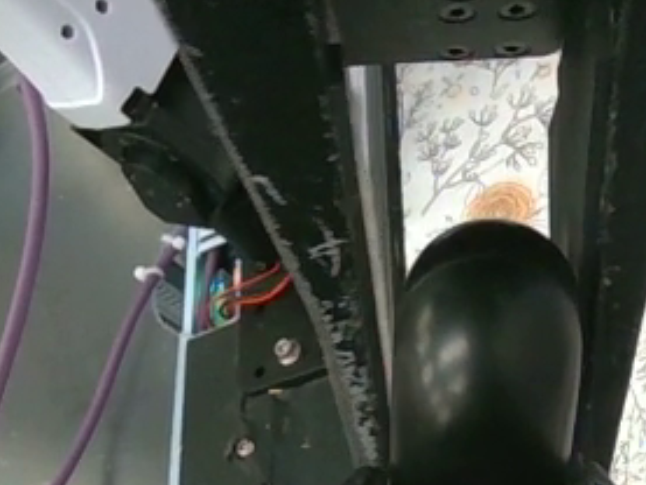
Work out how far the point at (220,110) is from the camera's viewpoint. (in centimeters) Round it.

13 centimeters or so.

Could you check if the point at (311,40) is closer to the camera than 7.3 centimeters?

no

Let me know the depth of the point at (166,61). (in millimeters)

Its depth is about 455 millimeters.

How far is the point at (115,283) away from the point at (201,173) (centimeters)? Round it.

Best guess: 20 centimeters.

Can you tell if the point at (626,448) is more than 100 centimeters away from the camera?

no

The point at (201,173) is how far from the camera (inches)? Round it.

Estimated at 19 inches.

